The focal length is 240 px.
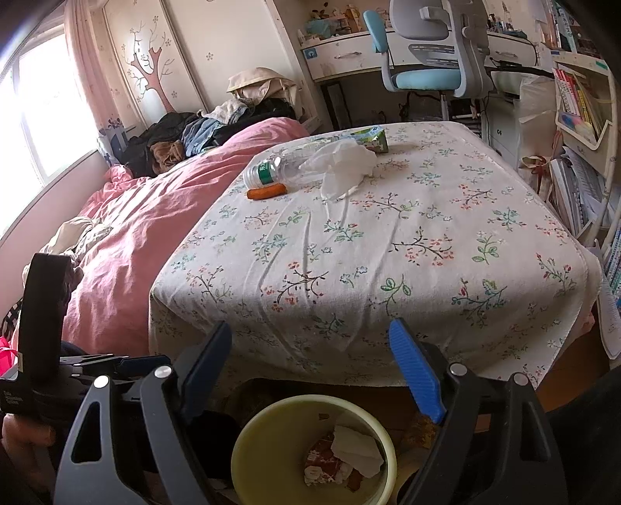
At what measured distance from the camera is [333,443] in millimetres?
359

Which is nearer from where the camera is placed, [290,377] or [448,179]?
[448,179]

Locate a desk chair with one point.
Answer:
(427, 58)

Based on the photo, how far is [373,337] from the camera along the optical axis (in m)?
0.189

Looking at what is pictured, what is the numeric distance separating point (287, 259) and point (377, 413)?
0.434m

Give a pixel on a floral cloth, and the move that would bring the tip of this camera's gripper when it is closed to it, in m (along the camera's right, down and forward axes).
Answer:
[388, 241], offset (0.069, -0.053, 0.069)

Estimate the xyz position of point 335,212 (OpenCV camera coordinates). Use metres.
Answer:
(0.031, -0.053, 0.263)

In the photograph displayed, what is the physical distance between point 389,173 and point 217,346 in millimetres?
301

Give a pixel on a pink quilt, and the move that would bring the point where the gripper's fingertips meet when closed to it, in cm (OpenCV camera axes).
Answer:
(148, 218), offset (-31.4, -11.8, 25.1)

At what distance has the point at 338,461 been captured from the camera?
0.350 m

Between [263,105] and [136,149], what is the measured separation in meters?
0.865

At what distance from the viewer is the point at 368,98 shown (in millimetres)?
1328

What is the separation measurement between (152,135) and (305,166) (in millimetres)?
1416

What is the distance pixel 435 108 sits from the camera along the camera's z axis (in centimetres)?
116.1

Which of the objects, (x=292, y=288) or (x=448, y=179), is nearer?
(x=292, y=288)

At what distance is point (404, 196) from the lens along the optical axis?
24.6 centimetres

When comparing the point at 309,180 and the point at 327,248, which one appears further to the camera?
the point at 309,180

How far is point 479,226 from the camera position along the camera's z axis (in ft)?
0.567

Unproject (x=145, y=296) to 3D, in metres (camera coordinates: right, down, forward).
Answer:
(-0.247, 0.055, 0.294)

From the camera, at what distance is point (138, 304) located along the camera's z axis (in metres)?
0.284
